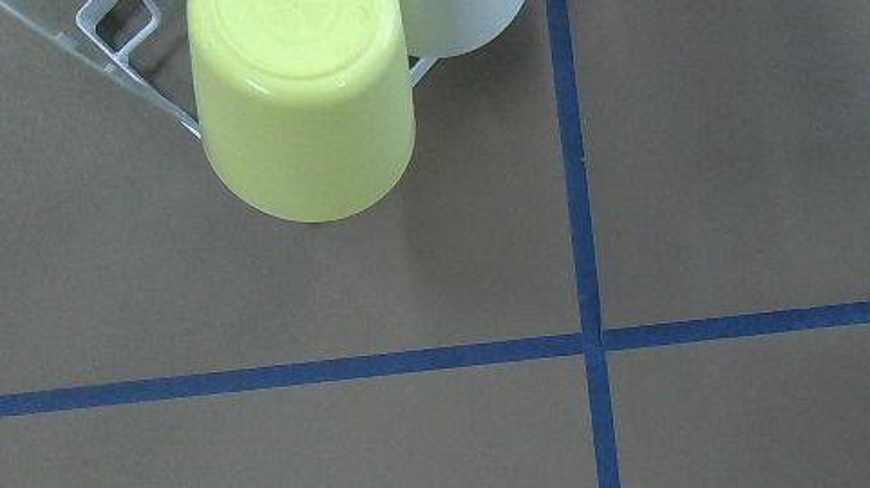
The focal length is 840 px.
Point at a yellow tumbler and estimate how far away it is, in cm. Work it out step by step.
Position in the image: (295, 24)
Edge pixels: (193, 82), (405, 55)
Size in pixels = sqrt((405 - 193)**2 + (82 - 55)**2) = 214 px
Real size ~ 6.1 cm
Depth = focal length * real size / size in pixels = 840 * 6.1 / 214 = 23.9 cm
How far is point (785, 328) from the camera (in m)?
0.382
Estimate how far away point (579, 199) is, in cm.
38.3
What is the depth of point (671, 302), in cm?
38.2
